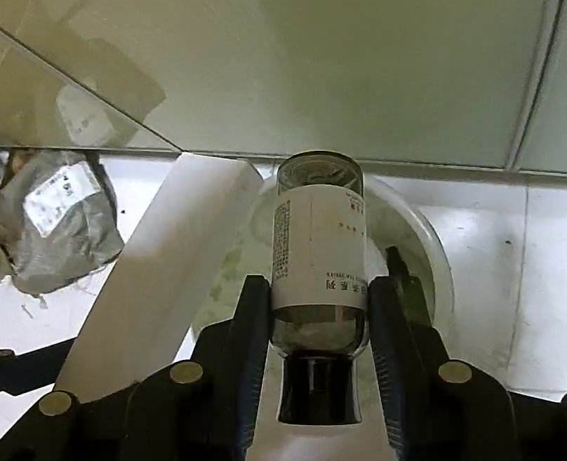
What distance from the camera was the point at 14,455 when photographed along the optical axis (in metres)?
0.056

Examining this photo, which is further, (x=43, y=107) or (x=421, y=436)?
(x=43, y=107)

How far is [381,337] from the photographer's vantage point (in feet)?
0.338

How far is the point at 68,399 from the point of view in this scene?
0.231ft

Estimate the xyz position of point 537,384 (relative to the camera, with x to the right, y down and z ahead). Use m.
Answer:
(0.240, 0.156, 0.346)

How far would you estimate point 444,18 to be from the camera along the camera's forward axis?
147mm

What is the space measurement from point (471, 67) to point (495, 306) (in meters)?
0.277

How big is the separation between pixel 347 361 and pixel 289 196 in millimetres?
47

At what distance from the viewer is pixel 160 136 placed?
39.0cm

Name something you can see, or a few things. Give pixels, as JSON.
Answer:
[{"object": "clear labelled bottle", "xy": [318, 253]}]

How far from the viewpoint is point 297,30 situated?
0.584 ft

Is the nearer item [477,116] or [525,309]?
[477,116]

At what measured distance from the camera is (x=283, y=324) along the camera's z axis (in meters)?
0.109

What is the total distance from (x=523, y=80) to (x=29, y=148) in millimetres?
611

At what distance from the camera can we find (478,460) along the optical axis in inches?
2.15

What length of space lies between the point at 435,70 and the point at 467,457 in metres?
0.179

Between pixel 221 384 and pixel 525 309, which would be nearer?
pixel 221 384

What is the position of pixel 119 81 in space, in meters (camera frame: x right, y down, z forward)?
(-0.113, -0.098, 0.267)
